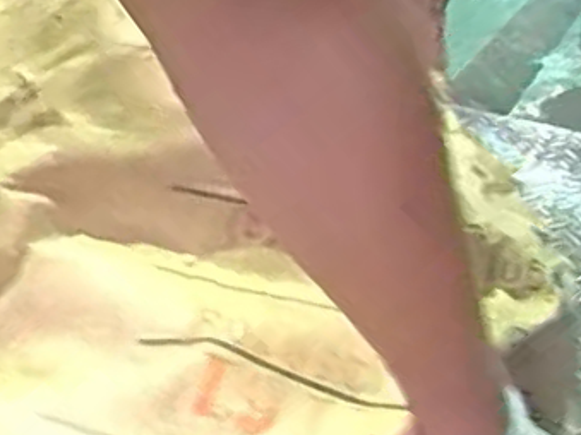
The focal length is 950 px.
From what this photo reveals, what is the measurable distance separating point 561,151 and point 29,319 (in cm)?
85.0

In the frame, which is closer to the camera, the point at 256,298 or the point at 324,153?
the point at 324,153

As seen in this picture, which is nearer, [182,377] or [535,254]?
[182,377]

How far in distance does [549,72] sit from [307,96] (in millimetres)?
2065

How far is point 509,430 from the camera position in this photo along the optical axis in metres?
0.39

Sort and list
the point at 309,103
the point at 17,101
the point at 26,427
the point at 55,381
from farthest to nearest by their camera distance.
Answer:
1. the point at 17,101
2. the point at 55,381
3. the point at 26,427
4. the point at 309,103

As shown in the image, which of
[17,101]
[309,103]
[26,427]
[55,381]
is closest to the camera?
[309,103]

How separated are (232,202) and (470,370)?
0.15 m

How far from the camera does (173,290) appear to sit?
0.44 metres

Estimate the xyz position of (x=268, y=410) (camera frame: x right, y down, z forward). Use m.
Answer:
(-0.009, 0.082, 0.412)

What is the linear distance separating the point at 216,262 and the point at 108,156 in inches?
2.81

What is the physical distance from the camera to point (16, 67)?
19.18 inches

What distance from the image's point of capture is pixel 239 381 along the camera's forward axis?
41.5 cm

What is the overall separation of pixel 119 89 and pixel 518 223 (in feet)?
0.70

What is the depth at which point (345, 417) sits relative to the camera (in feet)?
1.39

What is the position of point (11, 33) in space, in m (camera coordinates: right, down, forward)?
(-0.145, -0.097, 0.520)

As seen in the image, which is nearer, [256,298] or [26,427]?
[26,427]

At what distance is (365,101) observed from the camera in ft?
1.02

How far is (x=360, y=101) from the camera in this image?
1.017ft

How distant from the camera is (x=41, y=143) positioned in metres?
0.46

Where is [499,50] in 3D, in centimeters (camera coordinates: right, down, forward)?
(54.5, -43.7, 243.0)

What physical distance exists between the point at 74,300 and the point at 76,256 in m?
0.02

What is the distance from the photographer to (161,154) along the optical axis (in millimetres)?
458
